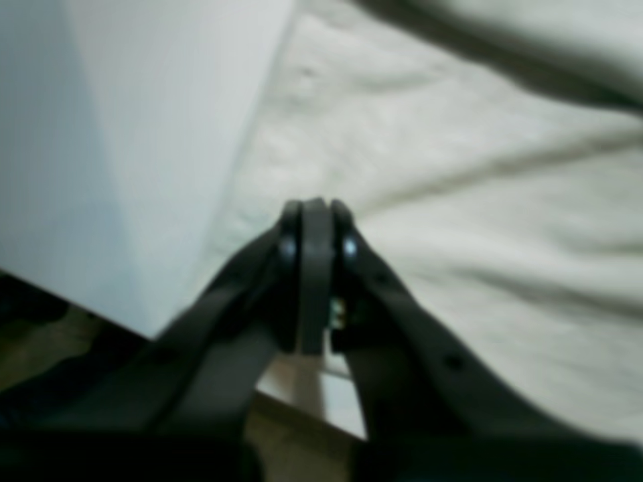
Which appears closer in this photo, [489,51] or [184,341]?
[184,341]

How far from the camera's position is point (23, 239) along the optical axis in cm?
14.6

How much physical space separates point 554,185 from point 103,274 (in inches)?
6.81

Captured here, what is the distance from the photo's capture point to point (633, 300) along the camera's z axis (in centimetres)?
12.8

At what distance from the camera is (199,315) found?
0.238 feet

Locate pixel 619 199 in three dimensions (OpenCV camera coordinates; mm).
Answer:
(101, -14, 126)

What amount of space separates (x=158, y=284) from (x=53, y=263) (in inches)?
1.84

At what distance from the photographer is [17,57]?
13.9 centimetres

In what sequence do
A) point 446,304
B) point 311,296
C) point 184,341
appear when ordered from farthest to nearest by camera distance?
point 446,304
point 311,296
point 184,341

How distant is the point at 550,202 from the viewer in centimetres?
12.9

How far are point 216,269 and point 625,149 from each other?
0.493ft

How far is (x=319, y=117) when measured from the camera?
132mm

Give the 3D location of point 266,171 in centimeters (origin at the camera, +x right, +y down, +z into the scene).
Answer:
(-2.0, -2.6, 13.5)

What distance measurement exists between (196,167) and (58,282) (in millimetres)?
77

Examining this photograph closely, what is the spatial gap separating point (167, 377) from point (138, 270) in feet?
0.324

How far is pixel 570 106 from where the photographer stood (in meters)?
0.125

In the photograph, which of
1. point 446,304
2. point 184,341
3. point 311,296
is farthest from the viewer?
point 446,304

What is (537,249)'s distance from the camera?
0.425ft

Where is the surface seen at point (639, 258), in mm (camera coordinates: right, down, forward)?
(109, 6, 127)

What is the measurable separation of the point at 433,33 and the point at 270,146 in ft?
0.223

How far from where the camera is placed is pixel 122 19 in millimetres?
135

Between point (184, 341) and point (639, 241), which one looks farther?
point (639, 241)
